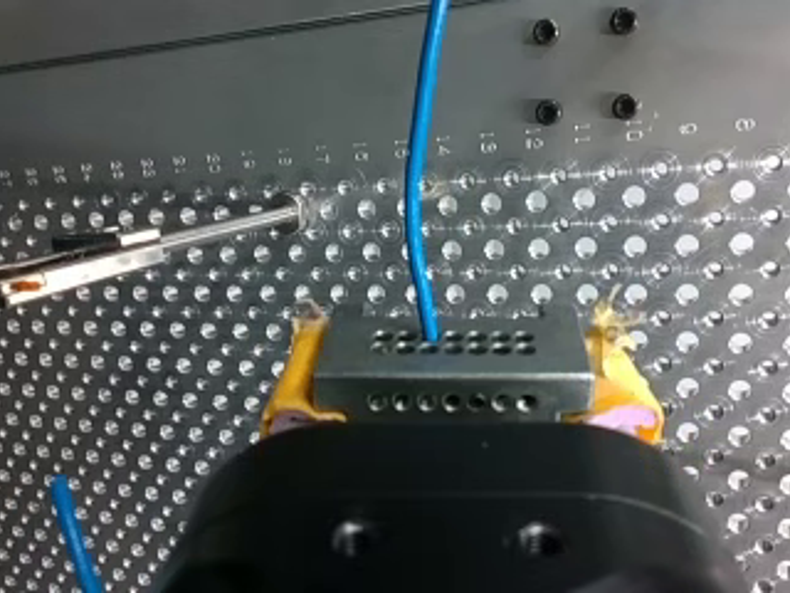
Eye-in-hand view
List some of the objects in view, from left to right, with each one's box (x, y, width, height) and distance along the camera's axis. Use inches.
black screw: [533, 20, 27, 24]; 11.5 in
black screw: [536, 99, 27, 27]; 11.7 in
black screw: [612, 94, 27, 27]; 11.3 in

